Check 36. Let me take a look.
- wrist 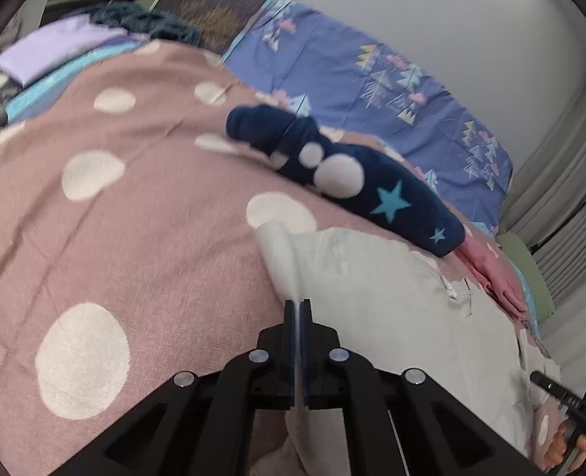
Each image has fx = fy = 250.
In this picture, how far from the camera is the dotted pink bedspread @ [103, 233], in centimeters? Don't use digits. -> Fourteen centimetres.
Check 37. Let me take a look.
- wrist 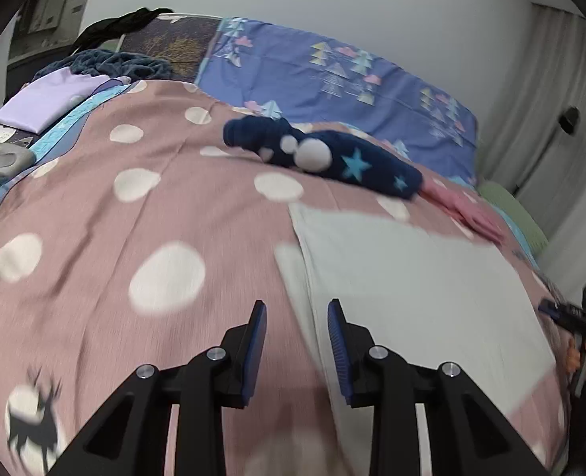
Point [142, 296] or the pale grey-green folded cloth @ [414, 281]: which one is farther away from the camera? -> The pale grey-green folded cloth @ [414, 281].
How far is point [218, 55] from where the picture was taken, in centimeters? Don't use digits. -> Seventy-five centimetres.
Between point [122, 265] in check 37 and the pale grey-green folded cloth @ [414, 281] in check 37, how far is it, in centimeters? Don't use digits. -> Thirty centimetres.
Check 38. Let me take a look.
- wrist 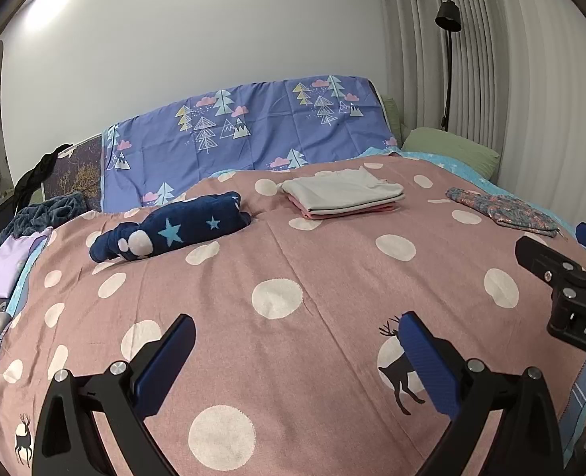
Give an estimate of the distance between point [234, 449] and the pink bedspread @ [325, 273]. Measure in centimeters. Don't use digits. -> Twenty-seven centimetres.
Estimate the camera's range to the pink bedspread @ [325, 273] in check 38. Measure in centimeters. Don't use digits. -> Thirty-six centimetres.
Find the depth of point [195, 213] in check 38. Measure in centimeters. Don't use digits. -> Forty-seven centimetres.
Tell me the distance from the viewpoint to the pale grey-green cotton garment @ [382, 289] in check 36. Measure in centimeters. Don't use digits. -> Twenty-one centimetres.
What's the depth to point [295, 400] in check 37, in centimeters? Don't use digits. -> Thirteen centimetres.
